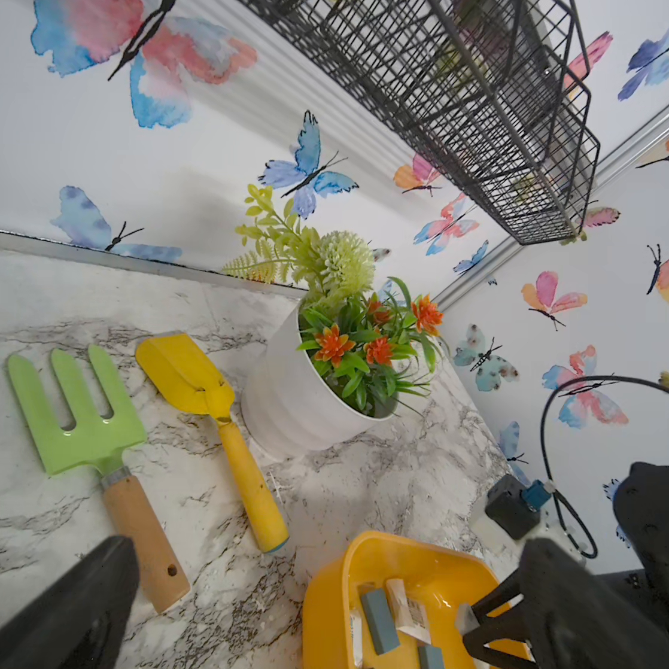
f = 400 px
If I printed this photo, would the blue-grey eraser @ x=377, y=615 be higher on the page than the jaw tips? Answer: no
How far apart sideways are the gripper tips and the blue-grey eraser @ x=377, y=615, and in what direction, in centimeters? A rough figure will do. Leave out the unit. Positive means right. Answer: 5
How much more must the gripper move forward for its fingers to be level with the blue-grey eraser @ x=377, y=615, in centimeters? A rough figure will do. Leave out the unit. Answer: 15
